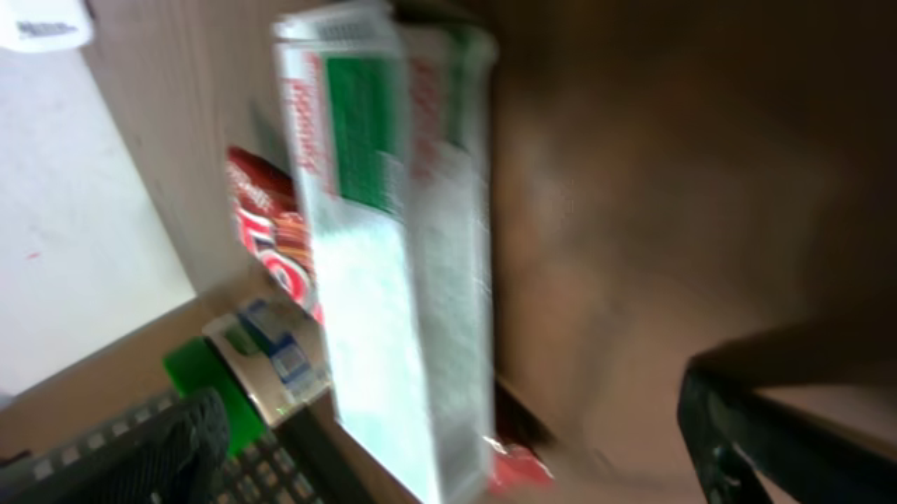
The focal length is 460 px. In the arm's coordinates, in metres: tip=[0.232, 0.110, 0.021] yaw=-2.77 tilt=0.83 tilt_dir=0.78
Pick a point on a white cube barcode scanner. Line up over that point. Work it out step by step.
White cube barcode scanner: pixel (45, 25)
Going straight down, the gripper lands at: (549, 319)
Error right in the picture ≈ -0.420 m
Error up in the picture ≈ -0.007 m, after correcting for the viewing angle (in raw pixels, the point is above the landing spot)
Picture right, in the arm's axes = (cos(yaw), sin(yaw)) = (cos(-2.77), sin(-2.77)) = (-0.932, -0.363)
Picture up, in the arm's axes = (-sin(yaw), cos(yaw)) = (0.363, -0.932)
Move = error right × picture right + error up × picture up = -0.420 × (-0.932, -0.363) + (-0.007) × (0.363, -0.932) = (0.389, 0.159) m
Target = tip + move = (0.232, 0.110) + (0.389, 0.159) = (0.621, 0.269) m
Length of the move = √(0.389² + 0.159²) = 0.420 m
Lined up already (within 0.02 m)? 0.420 ≥ 0.02, so no
